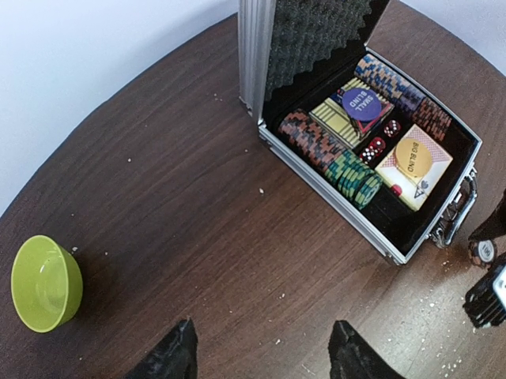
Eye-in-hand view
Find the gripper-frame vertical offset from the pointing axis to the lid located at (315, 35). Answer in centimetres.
The gripper's vertical error to the lid located at (315, 35), expressed in its own frame, is 13.9 centimetres up.

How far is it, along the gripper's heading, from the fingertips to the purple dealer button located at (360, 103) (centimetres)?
Close to 23.1 centimetres.

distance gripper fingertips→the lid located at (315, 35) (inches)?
roughly 10.3 inches

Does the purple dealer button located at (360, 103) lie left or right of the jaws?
Right!

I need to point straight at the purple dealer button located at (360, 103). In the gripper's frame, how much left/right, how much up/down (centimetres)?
It's 11.0 centimetres right and 7.1 centimetres up in the gripper's frame.

